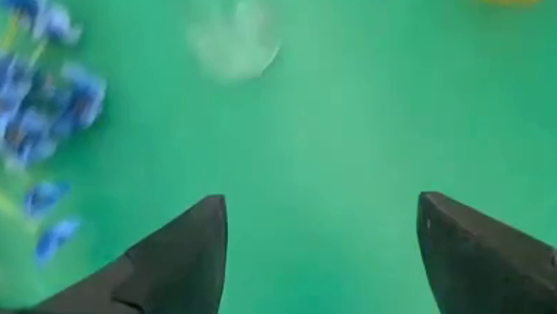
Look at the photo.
The scene depth at the point at (x=37, y=44) is 0.308 meters.
The point at (x=507, y=6) sits 0.288 meters from the camera.
For the point at (x=204, y=302) versus the point at (x=23, y=28), closer to the camera is the point at (x=204, y=302).
The camera's distance to the point at (x=418, y=35) comes out to 0.289 meters.
The camera's distance to the point at (x=199, y=185) comes out to 0.279 meters.
